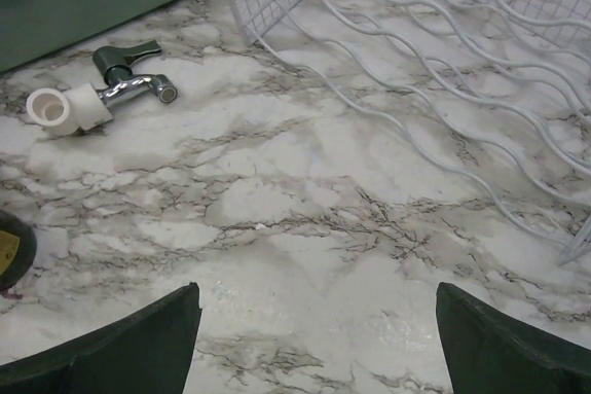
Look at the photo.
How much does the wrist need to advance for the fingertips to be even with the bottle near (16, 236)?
Estimated 0.145 m.
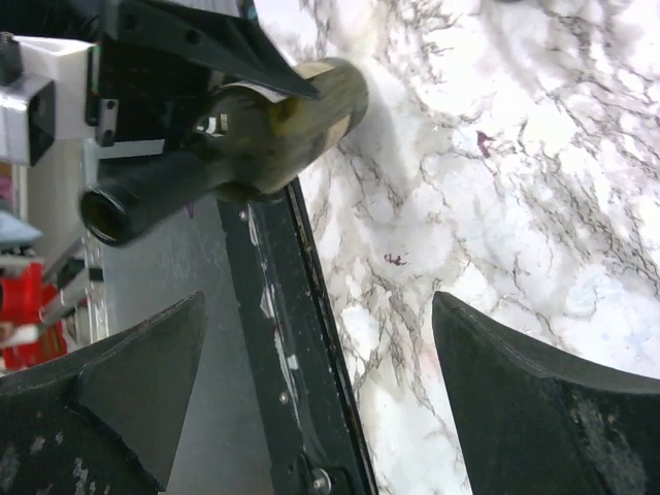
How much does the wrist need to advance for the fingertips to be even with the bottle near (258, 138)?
Estimated 0.121 m.
